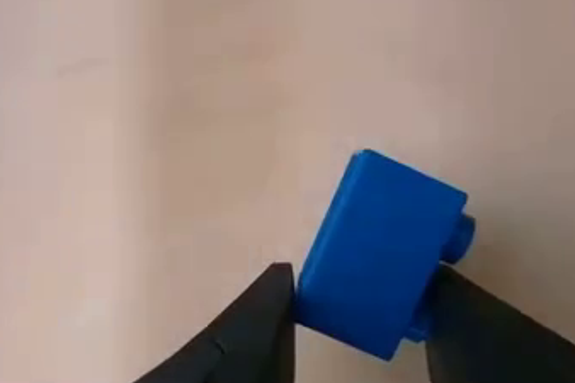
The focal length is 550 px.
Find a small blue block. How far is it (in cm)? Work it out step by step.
Position in the image: (380, 251)
Edges: (346, 343), (423, 172)
Size in the image = sqrt((423 - 346)^2 + (343 - 172)^2) = 188 px
True size: about 3.3 cm
Distance from the camera = focal length * true size / size in the image = 550 * 3.3 / 188 = 9.7 cm
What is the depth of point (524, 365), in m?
0.066
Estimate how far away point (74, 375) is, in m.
0.161
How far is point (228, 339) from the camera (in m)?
0.074
